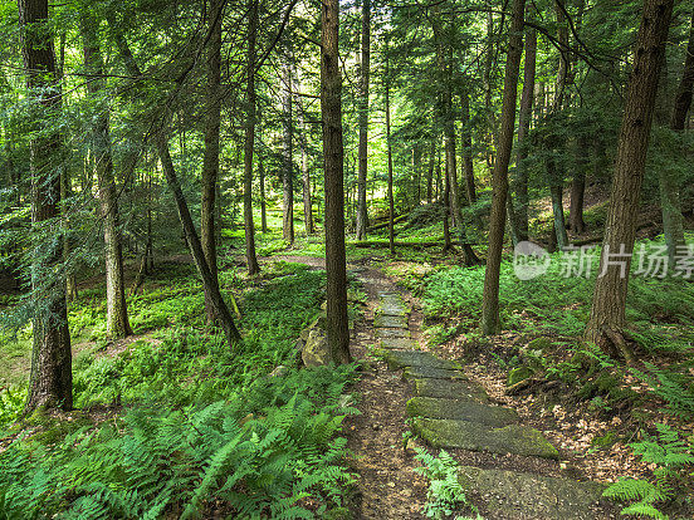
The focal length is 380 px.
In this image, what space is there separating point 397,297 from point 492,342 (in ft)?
13.2

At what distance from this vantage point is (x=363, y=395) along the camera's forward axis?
527 centimetres

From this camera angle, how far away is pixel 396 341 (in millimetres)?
7690

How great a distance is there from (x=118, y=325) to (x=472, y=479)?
372 inches

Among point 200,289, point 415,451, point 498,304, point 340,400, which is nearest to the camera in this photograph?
point 415,451

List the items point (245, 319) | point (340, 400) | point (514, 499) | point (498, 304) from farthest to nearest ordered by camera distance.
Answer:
point (245, 319) > point (498, 304) > point (340, 400) > point (514, 499)

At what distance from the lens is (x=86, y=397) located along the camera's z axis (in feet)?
20.8

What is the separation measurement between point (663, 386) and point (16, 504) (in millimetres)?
5500

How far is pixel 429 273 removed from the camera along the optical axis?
12.3 metres

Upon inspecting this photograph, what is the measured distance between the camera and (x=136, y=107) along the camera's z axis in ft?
14.8

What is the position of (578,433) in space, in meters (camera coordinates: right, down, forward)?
(2.38, 1.83, 4.41)

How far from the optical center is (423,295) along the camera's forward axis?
10621 millimetres

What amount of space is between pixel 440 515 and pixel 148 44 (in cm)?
729

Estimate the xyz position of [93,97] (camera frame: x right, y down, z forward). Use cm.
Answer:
(-298, -191, 400)

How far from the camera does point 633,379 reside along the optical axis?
4.78 m

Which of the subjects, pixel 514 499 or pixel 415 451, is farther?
pixel 415 451

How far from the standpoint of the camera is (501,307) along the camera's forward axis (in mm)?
8249

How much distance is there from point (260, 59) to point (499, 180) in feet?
14.0

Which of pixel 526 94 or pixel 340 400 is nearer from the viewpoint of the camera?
pixel 340 400

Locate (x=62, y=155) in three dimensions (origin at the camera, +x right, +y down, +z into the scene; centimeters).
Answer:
(-348, -128, 410)

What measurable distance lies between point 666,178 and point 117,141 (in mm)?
10261

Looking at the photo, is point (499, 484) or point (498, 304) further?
point (498, 304)

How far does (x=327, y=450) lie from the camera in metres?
3.48
